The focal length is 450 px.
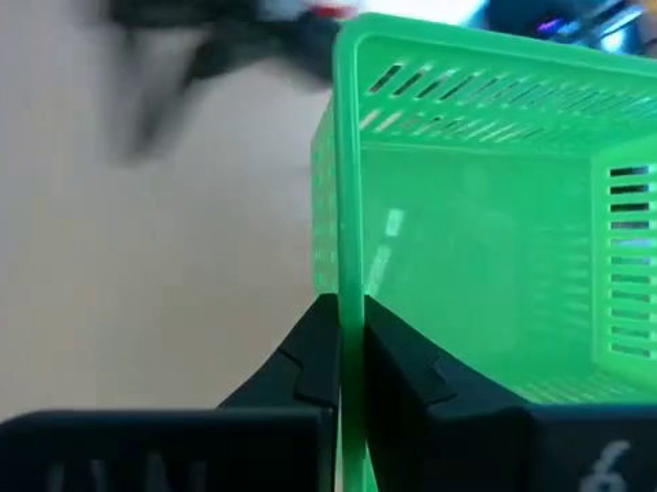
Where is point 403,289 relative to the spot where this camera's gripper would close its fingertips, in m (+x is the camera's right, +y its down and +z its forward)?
(0.025, -0.001, 0.083)

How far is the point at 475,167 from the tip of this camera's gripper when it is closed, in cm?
12.8

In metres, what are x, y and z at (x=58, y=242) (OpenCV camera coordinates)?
(-0.175, -0.002, 0.283)

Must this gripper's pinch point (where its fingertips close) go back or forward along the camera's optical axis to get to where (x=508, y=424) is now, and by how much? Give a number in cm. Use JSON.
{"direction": "back", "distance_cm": 6.7}

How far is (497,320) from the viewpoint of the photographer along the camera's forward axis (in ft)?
0.684

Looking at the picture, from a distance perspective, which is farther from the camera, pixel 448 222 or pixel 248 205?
pixel 248 205

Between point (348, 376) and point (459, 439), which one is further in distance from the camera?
point (348, 376)

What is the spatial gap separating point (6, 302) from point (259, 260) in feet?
0.584

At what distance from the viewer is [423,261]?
197 mm

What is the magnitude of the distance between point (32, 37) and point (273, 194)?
21.6cm

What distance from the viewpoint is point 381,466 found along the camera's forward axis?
82 mm

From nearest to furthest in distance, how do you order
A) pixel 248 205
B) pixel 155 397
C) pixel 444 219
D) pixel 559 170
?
pixel 444 219
pixel 559 170
pixel 155 397
pixel 248 205

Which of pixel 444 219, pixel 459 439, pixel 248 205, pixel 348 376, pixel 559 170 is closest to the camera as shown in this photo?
pixel 459 439

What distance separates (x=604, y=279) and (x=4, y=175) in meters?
0.352

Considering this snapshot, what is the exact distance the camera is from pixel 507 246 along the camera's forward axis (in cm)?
21.2

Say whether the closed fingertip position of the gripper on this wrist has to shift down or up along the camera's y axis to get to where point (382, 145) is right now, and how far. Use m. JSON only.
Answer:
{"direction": "up", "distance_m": 0.062}

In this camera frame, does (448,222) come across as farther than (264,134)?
No

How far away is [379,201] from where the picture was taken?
190 mm

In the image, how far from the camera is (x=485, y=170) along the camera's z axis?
20.9cm

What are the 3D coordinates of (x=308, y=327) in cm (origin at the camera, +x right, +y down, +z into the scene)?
(-0.4, 1.6, 8.6)

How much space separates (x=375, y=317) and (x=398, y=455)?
28 mm

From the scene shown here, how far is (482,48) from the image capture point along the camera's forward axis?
0.121 m

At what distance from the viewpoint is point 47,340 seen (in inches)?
10.26

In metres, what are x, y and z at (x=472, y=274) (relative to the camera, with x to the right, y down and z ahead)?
(0.065, 0.013, 0.205)

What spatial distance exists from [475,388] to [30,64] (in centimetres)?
37.1

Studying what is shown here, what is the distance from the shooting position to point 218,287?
0.342 m

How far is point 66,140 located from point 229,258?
14.4 cm
